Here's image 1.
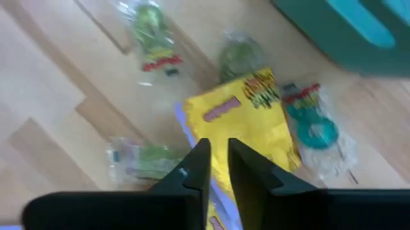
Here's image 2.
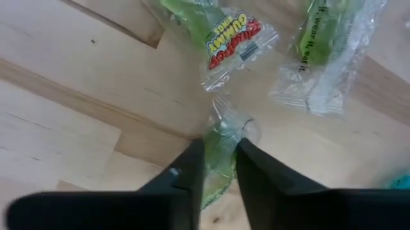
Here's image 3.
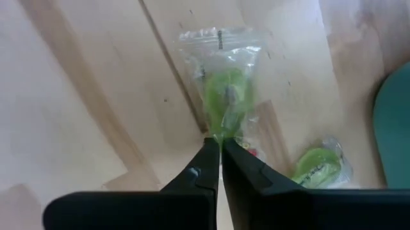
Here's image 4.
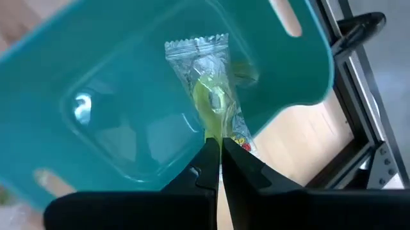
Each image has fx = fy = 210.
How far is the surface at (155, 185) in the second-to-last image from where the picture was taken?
I'd say 11.5 cm.
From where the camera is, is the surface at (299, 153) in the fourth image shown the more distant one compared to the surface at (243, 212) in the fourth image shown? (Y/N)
Y.
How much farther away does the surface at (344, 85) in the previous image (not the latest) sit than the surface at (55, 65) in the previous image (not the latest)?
Looks like 3.7 cm.
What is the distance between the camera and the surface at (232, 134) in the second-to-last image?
11.4 cm from the camera.
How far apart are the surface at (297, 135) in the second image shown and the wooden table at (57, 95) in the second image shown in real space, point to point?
About 12.2 cm.
